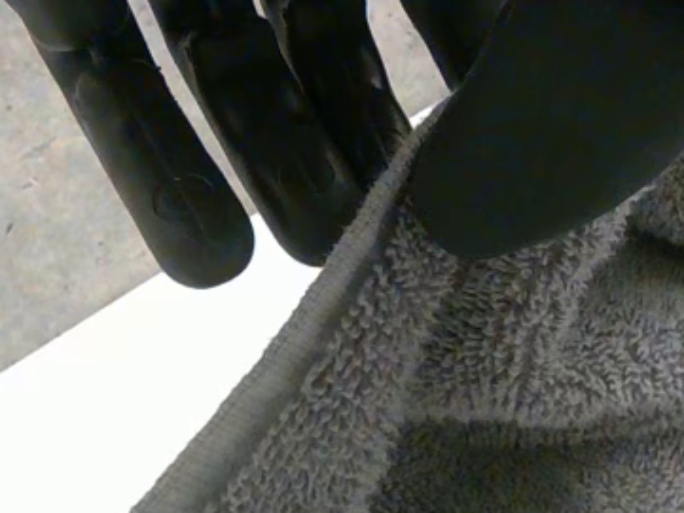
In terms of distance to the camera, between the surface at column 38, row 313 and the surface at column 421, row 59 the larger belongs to the surface at column 421, row 59.
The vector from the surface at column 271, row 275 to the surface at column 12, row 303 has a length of 23.6 cm.
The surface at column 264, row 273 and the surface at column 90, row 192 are 18.3 cm apart.
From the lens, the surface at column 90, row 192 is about 66.0 cm away.
